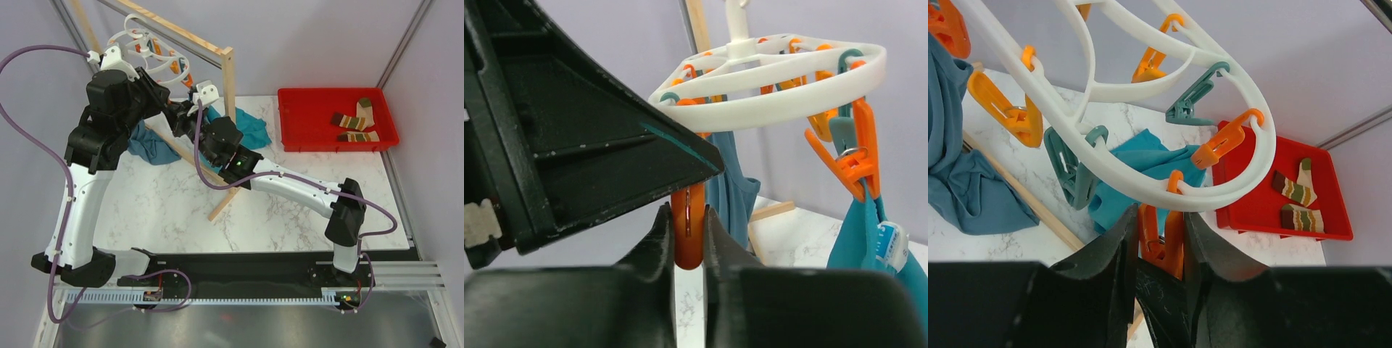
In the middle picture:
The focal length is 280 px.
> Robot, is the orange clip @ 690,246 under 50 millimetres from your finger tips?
yes
